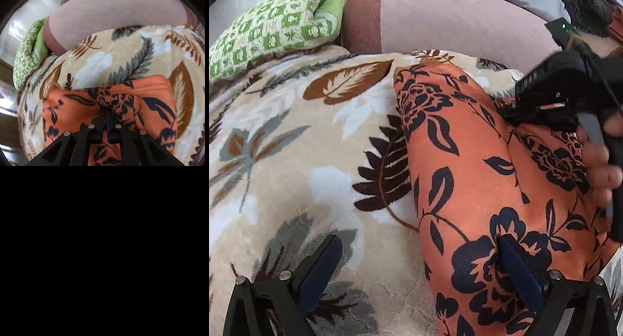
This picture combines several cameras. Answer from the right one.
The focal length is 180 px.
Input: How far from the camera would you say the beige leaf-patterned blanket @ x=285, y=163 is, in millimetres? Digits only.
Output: 162
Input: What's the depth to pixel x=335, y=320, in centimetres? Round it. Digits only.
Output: 9
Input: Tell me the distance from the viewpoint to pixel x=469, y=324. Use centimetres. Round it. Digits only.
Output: 7
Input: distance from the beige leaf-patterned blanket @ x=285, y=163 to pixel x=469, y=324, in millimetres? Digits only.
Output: 216
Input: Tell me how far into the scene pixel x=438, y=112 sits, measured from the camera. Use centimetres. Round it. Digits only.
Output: 13
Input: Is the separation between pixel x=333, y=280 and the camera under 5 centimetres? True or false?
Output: False.
